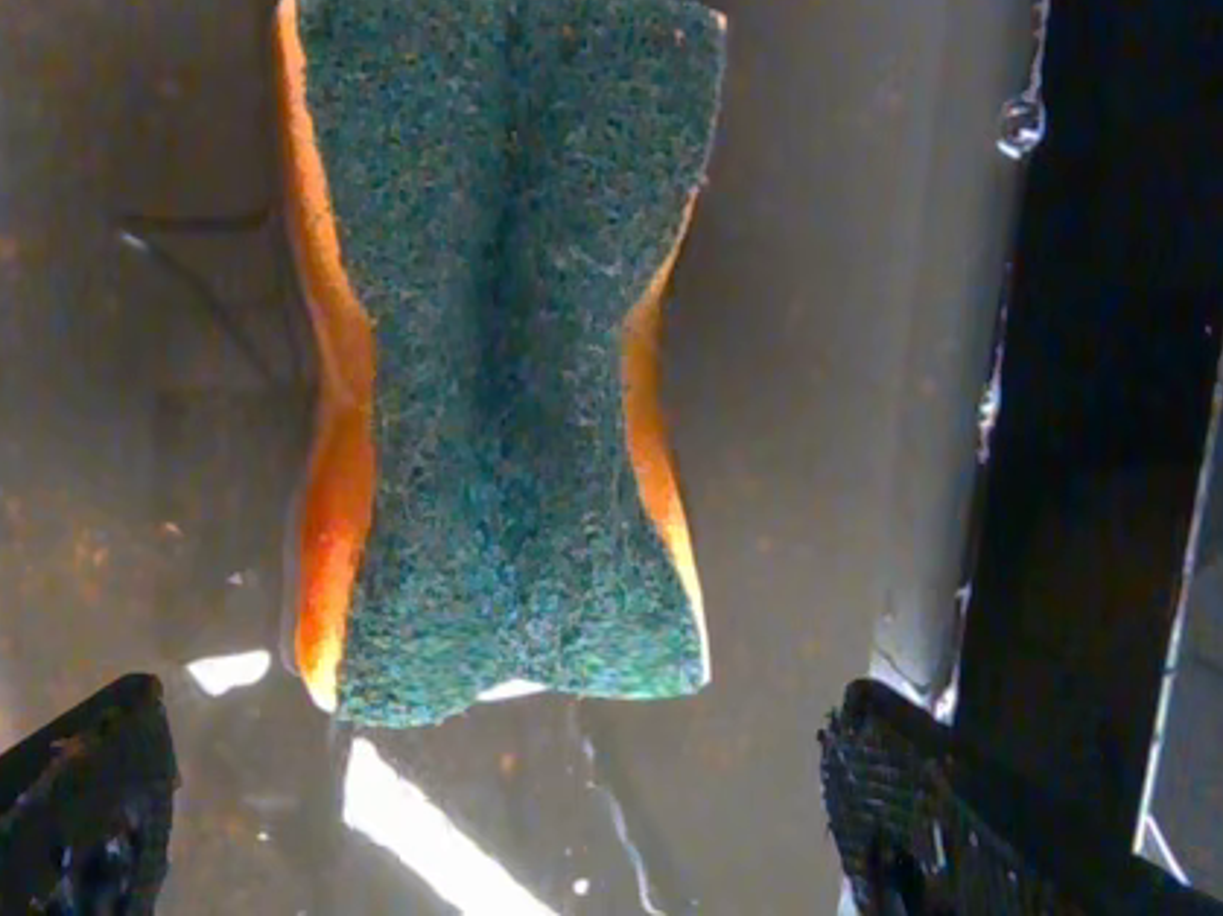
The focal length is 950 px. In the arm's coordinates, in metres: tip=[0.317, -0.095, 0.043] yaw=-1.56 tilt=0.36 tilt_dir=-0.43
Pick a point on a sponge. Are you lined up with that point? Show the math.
Sponge: pixel (503, 103)
Spot straight below the gripper: (465, 647)
Offset right in the picture ~ 0.005 m
Offset up in the picture ~ 0.064 m
Picture right, in the arm's axes = (cos(yaw), sin(yaw)) = (cos(-1.56), sin(-1.56)) = (0.011, -1.000)
Picture up, in the arm's axes = (-sin(yaw), cos(yaw)) = (1.000, 0.011)
Move = offset right * picture right + offset up * picture up = 0.005 * (0.011, -1.000) + 0.064 * (1.000, 0.011) = (0.064, -0.004) m
Target = tip + move = (0.317, -0.095) + (0.064, -0.004) = (0.381, -0.099) m
Distance to move = sqrt(0.064**2 + (-0.004)**2) = 0.064 m
Lined up (within 0.02 m)? 0.064 >= 0.02, so no
